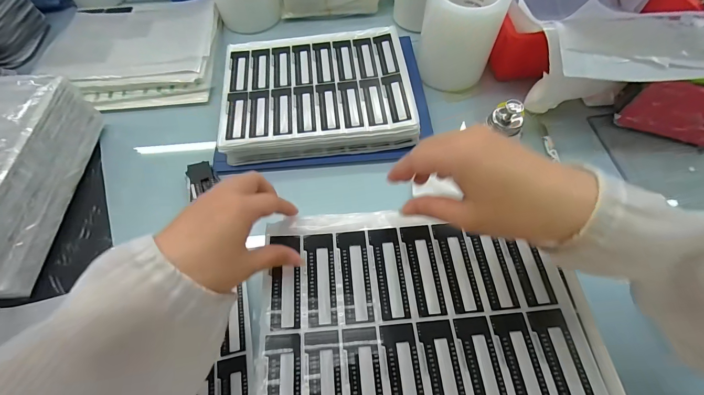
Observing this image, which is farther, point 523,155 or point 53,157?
point 53,157

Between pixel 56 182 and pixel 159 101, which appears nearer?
pixel 56 182

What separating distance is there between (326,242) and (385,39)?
0.359 meters

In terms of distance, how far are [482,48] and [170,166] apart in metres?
0.572

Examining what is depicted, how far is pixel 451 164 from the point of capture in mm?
210

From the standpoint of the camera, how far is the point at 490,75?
0.519m

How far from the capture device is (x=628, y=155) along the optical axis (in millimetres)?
436

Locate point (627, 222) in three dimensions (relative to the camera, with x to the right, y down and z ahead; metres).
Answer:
(0.150, 0.014, 0.173)

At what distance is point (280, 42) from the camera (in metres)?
0.506

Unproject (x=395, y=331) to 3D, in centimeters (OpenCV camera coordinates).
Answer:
(3.8, 11.6, 27.4)

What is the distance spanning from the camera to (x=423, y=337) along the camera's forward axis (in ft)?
0.892

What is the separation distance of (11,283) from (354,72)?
1.582 ft

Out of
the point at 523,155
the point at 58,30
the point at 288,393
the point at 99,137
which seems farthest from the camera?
the point at 58,30

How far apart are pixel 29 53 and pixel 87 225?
39.0cm

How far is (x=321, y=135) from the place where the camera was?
42.2cm

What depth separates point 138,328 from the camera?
0.646 ft

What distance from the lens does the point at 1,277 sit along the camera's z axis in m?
0.330

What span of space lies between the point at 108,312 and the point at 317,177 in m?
0.319

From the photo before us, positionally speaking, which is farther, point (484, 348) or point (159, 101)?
point (159, 101)

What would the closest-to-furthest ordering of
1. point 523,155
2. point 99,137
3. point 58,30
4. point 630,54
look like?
point 523,155, point 630,54, point 99,137, point 58,30

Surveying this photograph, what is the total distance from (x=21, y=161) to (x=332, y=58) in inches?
15.95

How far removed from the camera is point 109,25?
0.566 metres

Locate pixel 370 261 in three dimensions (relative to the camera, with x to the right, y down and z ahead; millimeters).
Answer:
(18, 62, 305)
